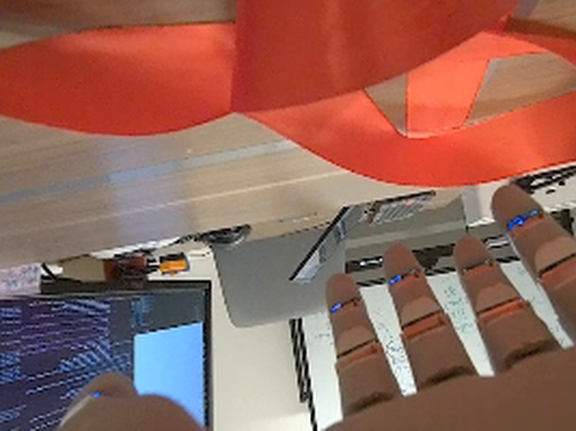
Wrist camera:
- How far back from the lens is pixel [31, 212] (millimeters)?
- 365 millimeters.
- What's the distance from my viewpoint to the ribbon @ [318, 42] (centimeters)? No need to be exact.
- 12 centimeters.
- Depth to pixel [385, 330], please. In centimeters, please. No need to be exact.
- 194 centimeters.
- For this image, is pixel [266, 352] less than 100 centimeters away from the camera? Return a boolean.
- False
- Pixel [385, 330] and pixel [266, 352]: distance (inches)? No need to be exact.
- 22 inches.
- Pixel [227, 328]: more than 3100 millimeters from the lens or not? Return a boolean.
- False
